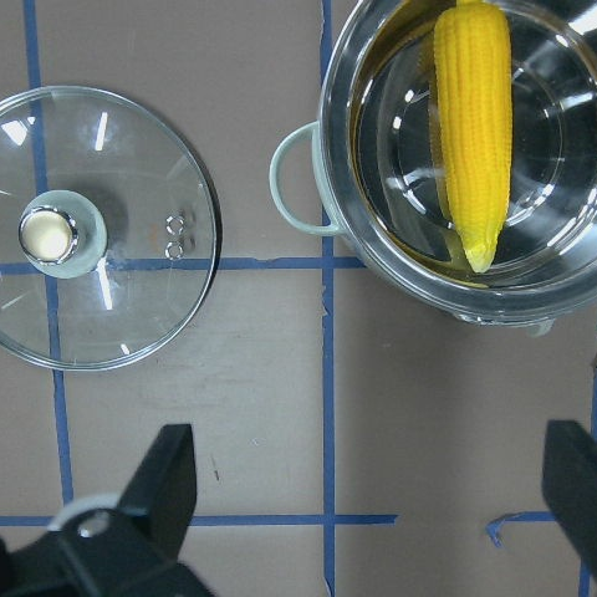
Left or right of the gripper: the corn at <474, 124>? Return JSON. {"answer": "right"}
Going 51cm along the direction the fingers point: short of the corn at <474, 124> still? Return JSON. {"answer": false}
